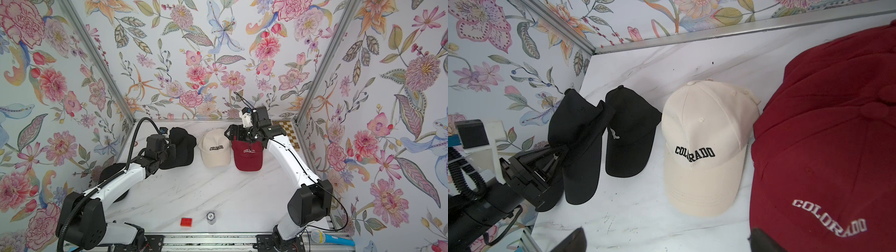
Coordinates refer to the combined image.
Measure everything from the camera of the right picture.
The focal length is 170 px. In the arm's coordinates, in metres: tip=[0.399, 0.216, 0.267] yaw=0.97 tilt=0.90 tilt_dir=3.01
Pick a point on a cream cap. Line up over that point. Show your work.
Cream cap: pixel (703, 135)
Where the gripper would land: (736, 215)
Offset right in the picture ≈ -0.025 m
Offset up in the picture ≈ 0.116 m
Picture right, in the arm's axes = (cos(yaw), sin(yaw)) = (cos(0.97), sin(0.97)) = (0.565, 0.825)
Picture up, in the arm's axes = (-sin(yaw), cos(yaw)) = (-0.825, 0.565)
Move = offset right * picture right + offset up * picture up = -0.025 * (0.565, 0.825) + 0.116 * (-0.825, 0.565) = (-0.110, 0.045) m
Goal = tip + move = (0.399, 0.216) + (-0.110, 0.045) = (0.289, 0.261) m
Length of the move = sqrt((-0.110)^2 + 0.045^2) = 0.119 m
Lined up before the move (within 0.02 m)? 0.119 >= 0.02, so no
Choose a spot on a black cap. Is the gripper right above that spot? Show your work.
Black cap: pixel (578, 124)
Where the gripper would land: (736, 215)
Offset right in the picture ≈ -0.231 m
Offset up in the picture ≈ 0.145 m
Picture right, in the arm's axes = (cos(yaw), sin(yaw)) = (cos(0.97), sin(0.97)) = (0.565, 0.825)
Picture up, in the arm's axes = (-sin(yaw), cos(yaw)) = (-0.825, 0.565)
Move = offset right * picture right + offset up * picture up = -0.231 * (0.565, 0.825) + 0.145 * (-0.825, 0.565) = (-0.250, -0.109) m
Goal = tip + move = (0.399, 0.216) + (-0.250, -0.109) = (0.149, 0.107) m
Length of the move = sqrt((-0.250)^2 + (-0.109)^2) = 0.273 m
Lined up (within 0.02 m)? 0.273 >= 0.02, so no
